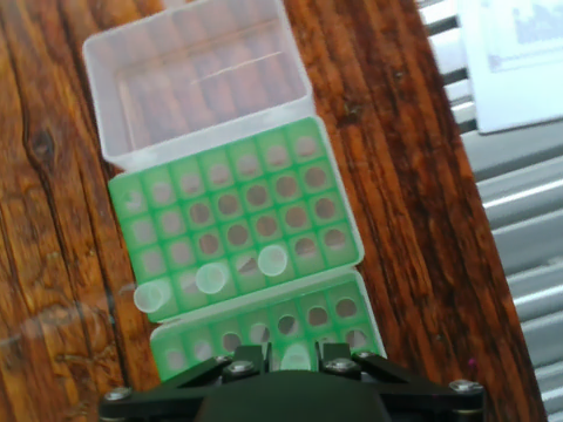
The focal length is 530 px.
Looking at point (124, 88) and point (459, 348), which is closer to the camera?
point (124, 88)

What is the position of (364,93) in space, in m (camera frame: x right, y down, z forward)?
(0.065, -0.093, 0.414)

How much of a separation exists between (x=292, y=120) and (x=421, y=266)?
188 mm

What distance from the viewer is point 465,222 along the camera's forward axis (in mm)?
414

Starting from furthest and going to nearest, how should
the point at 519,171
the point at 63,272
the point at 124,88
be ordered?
the point at 63,272
the point at 519,171
the point at 124,88

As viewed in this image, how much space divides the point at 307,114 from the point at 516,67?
202 mm

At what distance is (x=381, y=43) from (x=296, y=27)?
6.8 cm

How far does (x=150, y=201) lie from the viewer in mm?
292

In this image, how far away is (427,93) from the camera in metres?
0.410

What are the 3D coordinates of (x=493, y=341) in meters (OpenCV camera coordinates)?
(0.168, 0.104, 0.418)

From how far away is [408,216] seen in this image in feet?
1.369

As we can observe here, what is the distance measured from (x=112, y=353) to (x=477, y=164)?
33.3 centimetres

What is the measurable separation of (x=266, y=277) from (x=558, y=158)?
265 mm

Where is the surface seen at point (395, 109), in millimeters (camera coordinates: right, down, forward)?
(90, -80, 413)

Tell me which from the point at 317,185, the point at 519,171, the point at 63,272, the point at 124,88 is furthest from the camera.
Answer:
the point at 63,272

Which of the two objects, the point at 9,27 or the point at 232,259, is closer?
the point at 232,259

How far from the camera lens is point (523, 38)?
401mm

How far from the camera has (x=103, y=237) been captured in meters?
0.439

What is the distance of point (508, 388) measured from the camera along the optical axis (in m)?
0.420

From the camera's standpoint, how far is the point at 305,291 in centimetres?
28.7

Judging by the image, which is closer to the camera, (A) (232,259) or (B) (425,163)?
(A) (232,259)

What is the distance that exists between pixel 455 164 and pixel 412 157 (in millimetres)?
34

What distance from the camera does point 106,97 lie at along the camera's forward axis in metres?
0.337
